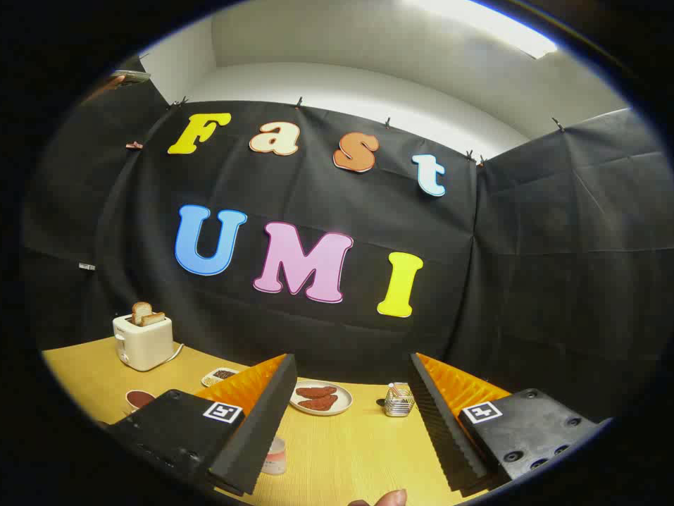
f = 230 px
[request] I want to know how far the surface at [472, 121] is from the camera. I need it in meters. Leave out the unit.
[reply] 1.243
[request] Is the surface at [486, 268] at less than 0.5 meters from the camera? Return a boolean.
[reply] False
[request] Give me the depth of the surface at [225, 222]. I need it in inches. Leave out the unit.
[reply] 33.8
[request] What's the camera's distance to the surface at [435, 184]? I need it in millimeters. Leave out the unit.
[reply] 992
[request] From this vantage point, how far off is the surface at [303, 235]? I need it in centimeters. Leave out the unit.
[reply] 88.2
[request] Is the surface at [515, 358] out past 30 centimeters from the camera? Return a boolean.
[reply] True
